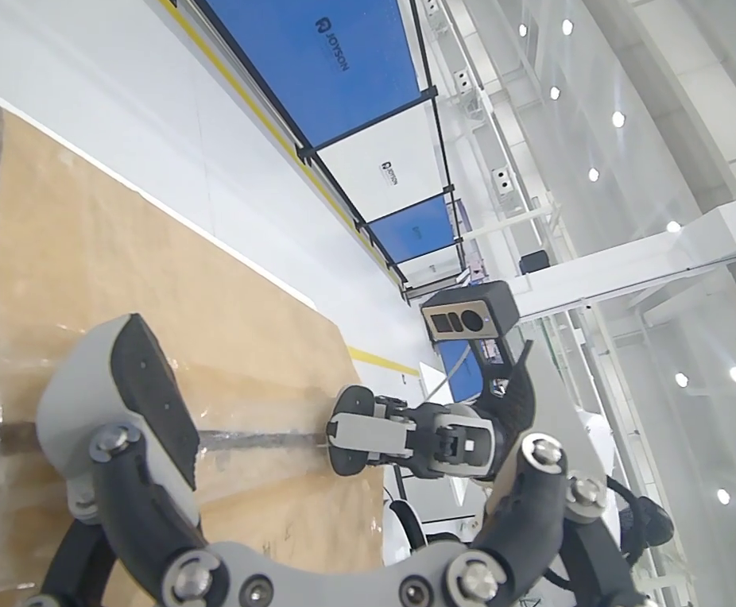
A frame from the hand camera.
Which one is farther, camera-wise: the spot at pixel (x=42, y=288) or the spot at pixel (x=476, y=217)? the spot at pixel (x=476, y=217)
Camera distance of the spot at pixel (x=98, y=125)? 118 centimeters
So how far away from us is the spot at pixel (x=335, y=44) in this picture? 240 centimeters
